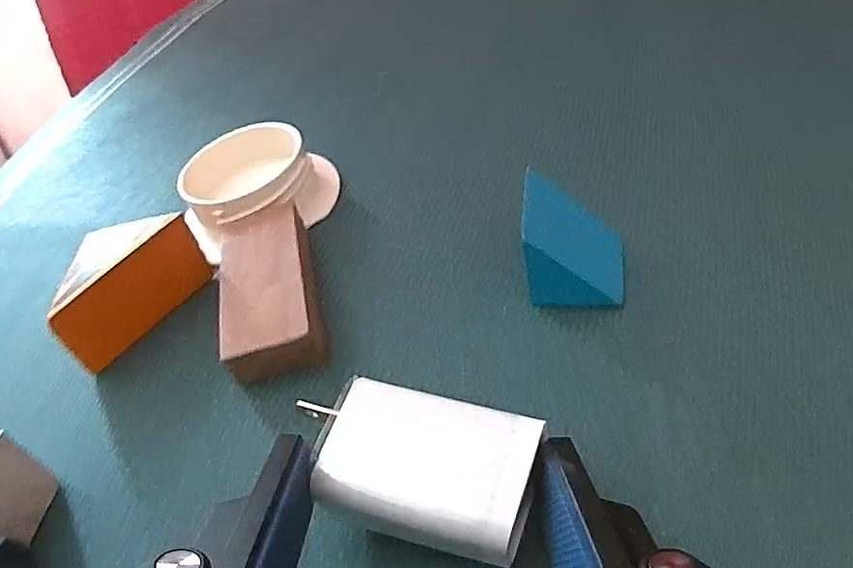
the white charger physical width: 0.030m
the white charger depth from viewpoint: 0.113m
